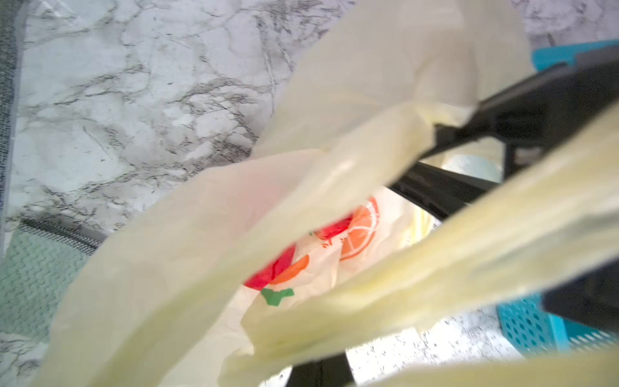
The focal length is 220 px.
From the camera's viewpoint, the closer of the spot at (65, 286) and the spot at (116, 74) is the spot at (65, 286).
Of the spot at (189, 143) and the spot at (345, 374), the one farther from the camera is the spot at (189, 143).
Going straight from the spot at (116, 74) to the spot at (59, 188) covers 161 millimetres.
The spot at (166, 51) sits 309 millimetres from the camera.
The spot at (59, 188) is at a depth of 279 millimetres.
